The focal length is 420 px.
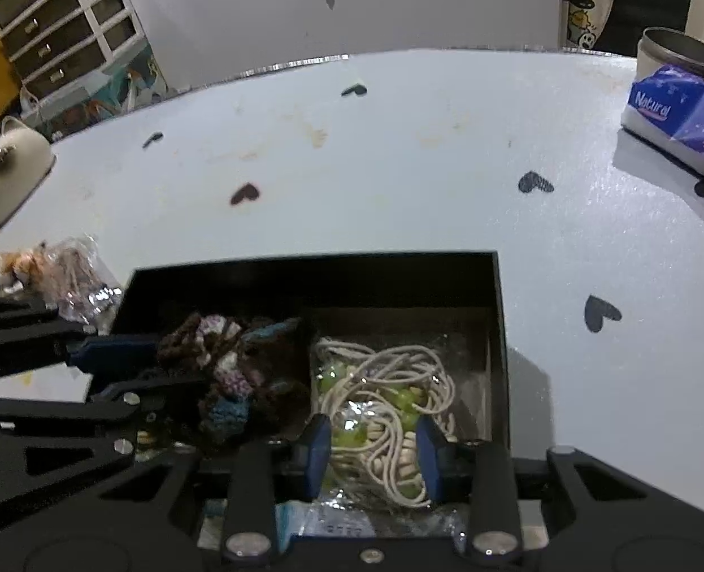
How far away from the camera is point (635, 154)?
0.285 metres

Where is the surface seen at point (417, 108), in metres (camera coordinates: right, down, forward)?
(0.060, -0.170, 0.372)

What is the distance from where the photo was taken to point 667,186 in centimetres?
25.9

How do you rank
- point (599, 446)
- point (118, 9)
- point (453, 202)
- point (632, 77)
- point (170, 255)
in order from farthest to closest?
point (118, 9)
point (632, 77)
point (170, 255)
point (453, 202)
point (599, 446)

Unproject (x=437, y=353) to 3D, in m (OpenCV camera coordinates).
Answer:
(0.040, 0.032, 0.194)

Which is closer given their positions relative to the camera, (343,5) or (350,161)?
(350,161)

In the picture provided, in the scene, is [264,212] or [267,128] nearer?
[264,212]

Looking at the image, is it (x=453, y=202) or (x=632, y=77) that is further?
(x=632, y=77)

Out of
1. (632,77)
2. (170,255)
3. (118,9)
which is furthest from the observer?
(118,9)

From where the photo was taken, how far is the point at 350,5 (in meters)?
0.905

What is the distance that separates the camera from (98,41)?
0.790 metres

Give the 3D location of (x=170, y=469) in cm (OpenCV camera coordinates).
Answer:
(-3.9, 3.8, 7.6)

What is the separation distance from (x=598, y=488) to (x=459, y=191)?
255mm

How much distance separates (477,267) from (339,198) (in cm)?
16.2

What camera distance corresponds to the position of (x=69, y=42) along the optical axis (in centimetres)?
76.9

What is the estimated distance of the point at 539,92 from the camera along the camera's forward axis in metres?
0.357

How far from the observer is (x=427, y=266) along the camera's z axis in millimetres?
188

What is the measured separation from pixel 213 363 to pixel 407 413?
0.313 ft

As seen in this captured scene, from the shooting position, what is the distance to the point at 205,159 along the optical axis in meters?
0.401

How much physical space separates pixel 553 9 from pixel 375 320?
1.059 metres

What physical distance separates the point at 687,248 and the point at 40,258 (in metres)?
0.543

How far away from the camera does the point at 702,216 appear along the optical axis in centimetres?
23.6

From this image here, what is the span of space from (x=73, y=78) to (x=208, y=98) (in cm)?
74.1
